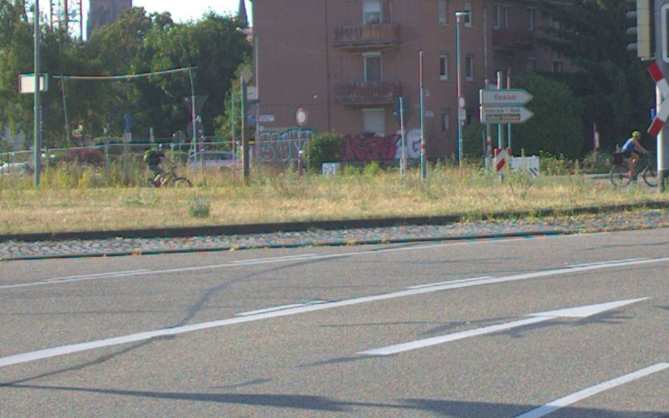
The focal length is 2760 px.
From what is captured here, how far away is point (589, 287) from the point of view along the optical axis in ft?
77.6

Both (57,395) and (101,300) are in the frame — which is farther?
(101,300)

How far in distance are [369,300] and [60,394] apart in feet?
23.0

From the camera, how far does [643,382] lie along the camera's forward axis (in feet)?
51.7

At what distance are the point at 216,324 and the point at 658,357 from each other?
4.18 metres

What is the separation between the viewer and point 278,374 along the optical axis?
1646 cm

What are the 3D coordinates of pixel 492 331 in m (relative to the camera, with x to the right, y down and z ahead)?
(1.10, 0.85, 19.22)

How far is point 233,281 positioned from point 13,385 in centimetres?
863

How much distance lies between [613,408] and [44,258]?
14585 millimetres

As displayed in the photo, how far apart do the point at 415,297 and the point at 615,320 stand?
9.87ft

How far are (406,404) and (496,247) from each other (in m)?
15.0

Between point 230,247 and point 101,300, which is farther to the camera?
point 230,247

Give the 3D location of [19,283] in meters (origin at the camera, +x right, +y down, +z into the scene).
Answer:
(-2.82, 0.67, 25.00)

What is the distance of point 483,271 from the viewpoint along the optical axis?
25.6 meters

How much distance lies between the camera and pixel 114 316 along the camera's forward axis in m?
21.0

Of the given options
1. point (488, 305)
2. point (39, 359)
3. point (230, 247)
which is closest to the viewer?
point (39, 359)

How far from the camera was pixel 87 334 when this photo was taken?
64.4ft

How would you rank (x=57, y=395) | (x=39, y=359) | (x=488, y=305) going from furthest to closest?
(x=488, y=305), (x=39, y=359), (x=57, y=395)

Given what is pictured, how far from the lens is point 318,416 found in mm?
14189

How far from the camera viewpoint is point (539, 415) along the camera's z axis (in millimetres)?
14090

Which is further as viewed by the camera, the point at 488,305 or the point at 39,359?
the point at 488,305

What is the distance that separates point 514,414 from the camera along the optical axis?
14.3m

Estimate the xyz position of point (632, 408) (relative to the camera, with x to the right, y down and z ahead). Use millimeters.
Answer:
(1559, 1040, 14426)
